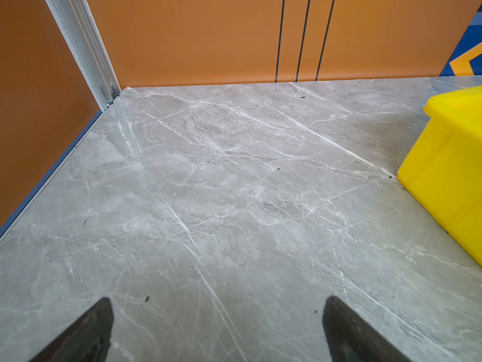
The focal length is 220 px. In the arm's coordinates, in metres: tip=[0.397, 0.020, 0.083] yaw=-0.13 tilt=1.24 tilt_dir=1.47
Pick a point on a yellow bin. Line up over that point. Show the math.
Yellow bin: pixel (469, 168)
Where the gripper would land: (227, 347)
Gap right in the image ≈ 0.177 m
Gap up in the image ≈ 0.084 m
Image right, in the arm's axes = (cos(yaw), sin(yaw)) = (cos(-0.13), sin(-0.13)) = (0.992, -0.130)
Image up, in the arm's axes = (-sin(yaw), cos(yaw)) = (0.130, 0.992)
Move = gap right · image right + gap up · image up = 0.177 · (0.992, -0.130) + 0.084 · (0.130, 0.992) = (0.187, 0.060) m
Target = tip + move = (0.397, 0.020) + (0.187, 0.060) = (0.584, 0.080) m
Length of the move = √(0.187² + 0.060²) = 0.196 m
Lined up before moving (within 0.02 m)? 0.196 ≥ 0.02, so no
